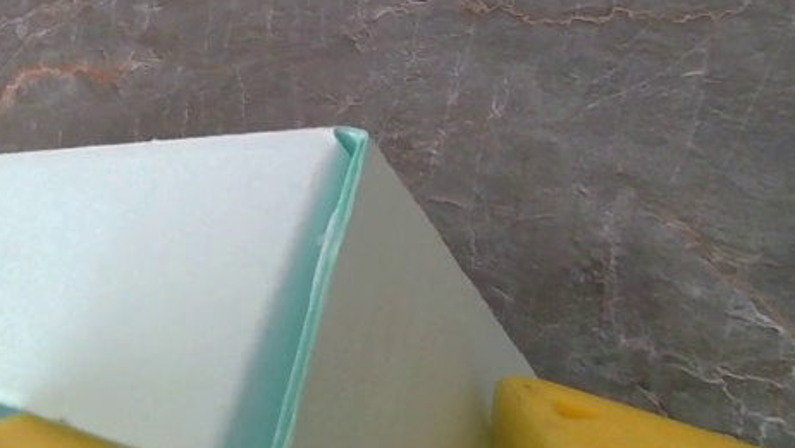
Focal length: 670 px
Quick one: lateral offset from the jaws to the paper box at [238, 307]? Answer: Seen from the wrist camera, the paper box at [238, 307] is offset from the fingertips by 0.4 in left.
